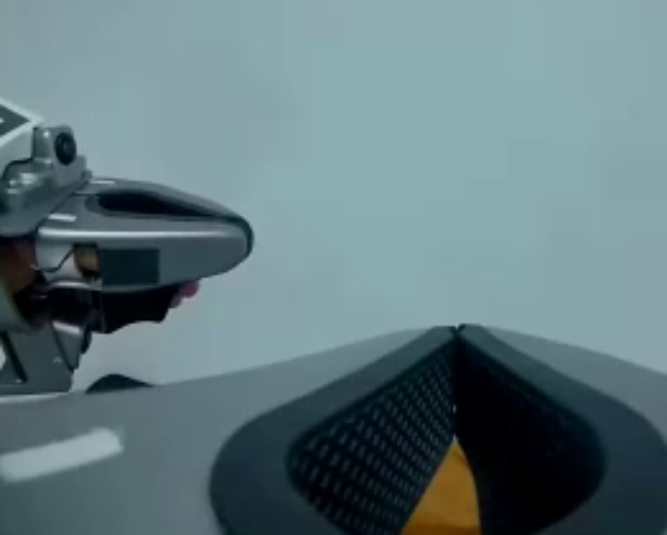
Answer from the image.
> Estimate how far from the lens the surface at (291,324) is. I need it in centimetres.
Its depth is about 89.1 centimeters.
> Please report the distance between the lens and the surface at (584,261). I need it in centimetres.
That's 73.9 centimeters.
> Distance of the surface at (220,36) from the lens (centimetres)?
Close to 78.1 centimeters.
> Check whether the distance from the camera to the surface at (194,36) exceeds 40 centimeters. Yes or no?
Yes
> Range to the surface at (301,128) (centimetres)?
Roughly 78.9 centimeters.
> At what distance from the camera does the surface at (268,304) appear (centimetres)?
Somewhere near 88.9 centimeters.
